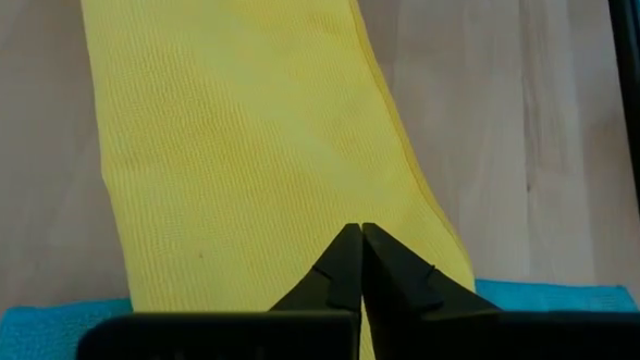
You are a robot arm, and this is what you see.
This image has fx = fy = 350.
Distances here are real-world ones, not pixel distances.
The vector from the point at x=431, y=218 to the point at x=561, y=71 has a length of 6.4 in.
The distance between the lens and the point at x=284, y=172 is 6.4 in.
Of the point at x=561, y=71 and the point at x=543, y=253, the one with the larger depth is the point at x=561, y=71.
